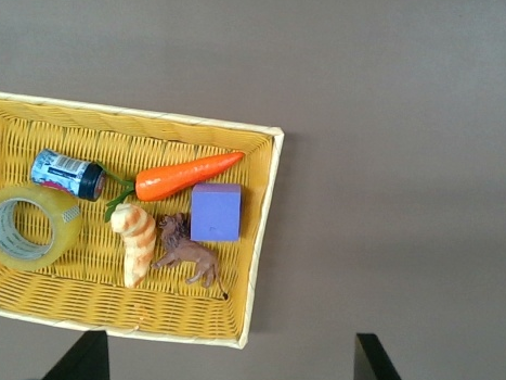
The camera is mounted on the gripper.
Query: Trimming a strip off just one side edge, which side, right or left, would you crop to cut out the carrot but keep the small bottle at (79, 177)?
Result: Right.
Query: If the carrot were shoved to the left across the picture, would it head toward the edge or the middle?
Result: The edge.
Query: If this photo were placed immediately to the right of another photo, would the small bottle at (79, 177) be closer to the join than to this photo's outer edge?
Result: Yes.
